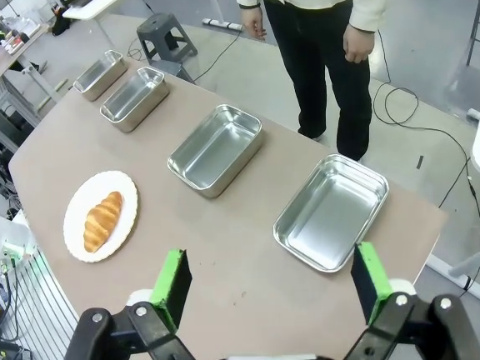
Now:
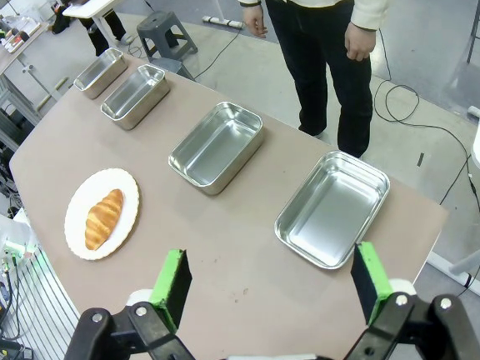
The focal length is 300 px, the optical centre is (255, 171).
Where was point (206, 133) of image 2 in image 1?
[205, 136]
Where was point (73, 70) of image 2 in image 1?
[73, 72]
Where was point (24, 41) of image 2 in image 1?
[24, 42]
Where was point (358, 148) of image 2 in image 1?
[358, 151]
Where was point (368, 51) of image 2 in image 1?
[367, 53]
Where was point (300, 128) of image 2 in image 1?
[299, 131]
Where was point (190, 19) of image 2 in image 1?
[190, 21]
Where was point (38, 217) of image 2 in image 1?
[37, 219]
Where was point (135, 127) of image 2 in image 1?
[134, 130]
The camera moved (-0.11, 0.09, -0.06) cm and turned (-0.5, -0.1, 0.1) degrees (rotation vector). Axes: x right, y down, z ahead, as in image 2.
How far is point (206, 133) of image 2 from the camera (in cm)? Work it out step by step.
Match in image 1: (205, 136)
Lens distortion: small
With the camera's turn undone = (205, 136) rotated by (0.5, 0.1, -0.1) degrees = (205, 133)
Shift in x = 205 - 206 = -1 px, too small to triangulate
Estimated depth: about 63.0 cm
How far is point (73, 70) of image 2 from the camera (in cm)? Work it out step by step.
Match in image 1: (73, 72)
Lens distortion: too large to triangulate
Estimated depth: about 282.8 cm
